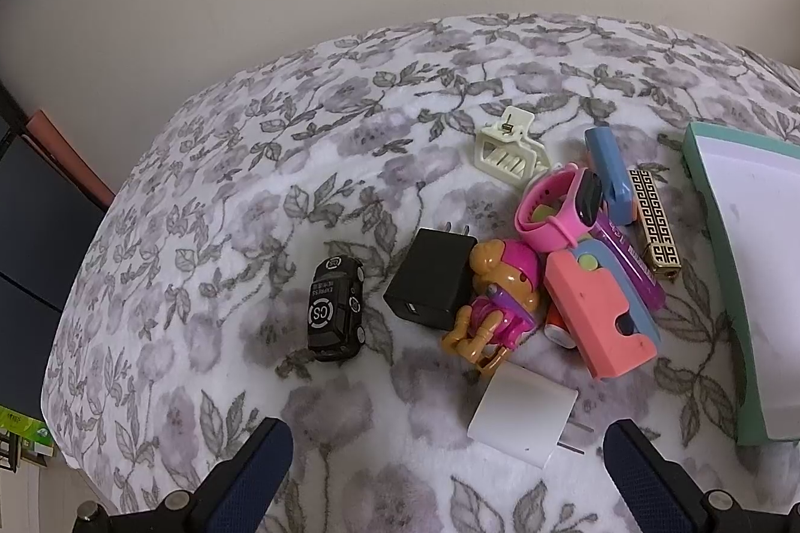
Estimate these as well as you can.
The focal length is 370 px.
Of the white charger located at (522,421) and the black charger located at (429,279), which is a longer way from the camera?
The black charger sits farther back.
